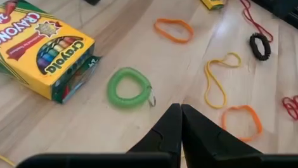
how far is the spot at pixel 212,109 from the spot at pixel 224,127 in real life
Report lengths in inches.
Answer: 1.1
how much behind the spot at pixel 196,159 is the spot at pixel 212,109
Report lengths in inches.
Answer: 7.4
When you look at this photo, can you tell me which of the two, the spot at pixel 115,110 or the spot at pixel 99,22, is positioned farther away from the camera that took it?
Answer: spot at pixel 99,22
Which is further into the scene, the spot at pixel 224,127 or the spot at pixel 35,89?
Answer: spot at pixel 224,127
